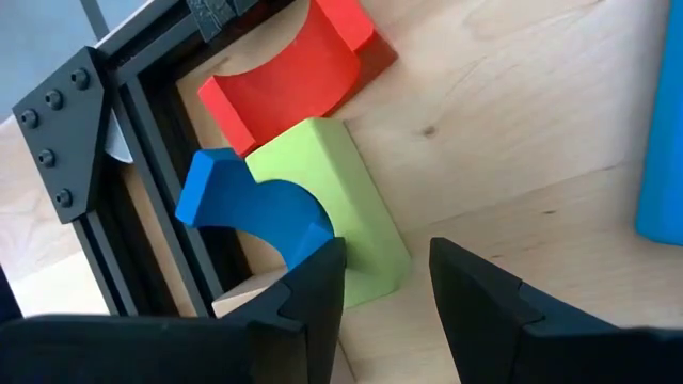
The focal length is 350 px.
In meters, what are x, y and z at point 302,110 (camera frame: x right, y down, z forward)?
(-0.016, -0.031, 0.128)

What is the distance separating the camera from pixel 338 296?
0.094m

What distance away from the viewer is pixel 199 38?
130 millimetres

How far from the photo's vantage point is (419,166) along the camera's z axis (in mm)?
126

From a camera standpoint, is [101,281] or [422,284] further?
[101,281]

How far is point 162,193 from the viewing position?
14.7cm

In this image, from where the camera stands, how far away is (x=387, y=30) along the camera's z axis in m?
0.122

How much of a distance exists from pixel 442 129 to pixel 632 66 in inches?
2.21

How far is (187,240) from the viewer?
0.148m

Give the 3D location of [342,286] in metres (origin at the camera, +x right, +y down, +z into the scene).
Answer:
(-0.001, 0.026, 0.099)

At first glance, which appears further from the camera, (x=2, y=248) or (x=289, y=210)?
(x=2, y=248)

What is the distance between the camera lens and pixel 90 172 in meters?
0.153

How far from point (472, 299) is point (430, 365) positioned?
8.0 cm

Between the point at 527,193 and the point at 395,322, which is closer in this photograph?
the point at 527,193

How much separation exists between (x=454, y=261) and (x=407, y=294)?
56mm

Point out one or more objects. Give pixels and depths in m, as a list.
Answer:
- red curved block [288, 74]: 0.127 m
- blue curved block [251, 203]: 0.127 m
- green block [342, 203]: 0.108 m
- black rail [147, 160]: 0.146 m

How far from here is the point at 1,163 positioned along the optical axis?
0.696 ft

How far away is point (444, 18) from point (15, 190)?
10.36 inches
